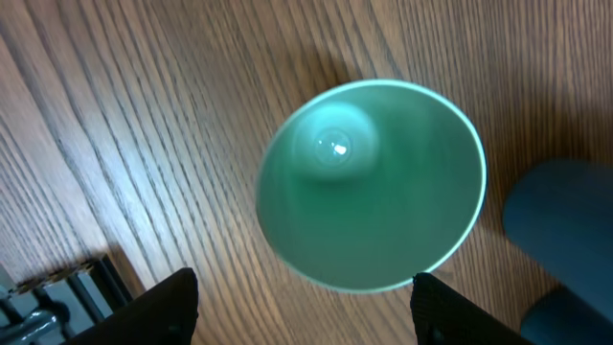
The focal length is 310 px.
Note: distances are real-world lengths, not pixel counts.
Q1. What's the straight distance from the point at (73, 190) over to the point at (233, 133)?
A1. roughly 0.10 metres

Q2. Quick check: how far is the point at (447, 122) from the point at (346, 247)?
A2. roughly 0.07 metres

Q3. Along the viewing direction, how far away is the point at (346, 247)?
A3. roughly 0.14 metres

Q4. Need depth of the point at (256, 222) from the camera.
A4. roughly 0.19 metres

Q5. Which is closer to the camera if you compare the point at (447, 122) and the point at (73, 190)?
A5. the point at (447, 122)

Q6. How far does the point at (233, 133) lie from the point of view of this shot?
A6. roughly 0.18 metres

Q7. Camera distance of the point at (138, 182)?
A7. roughly 0.18 metres

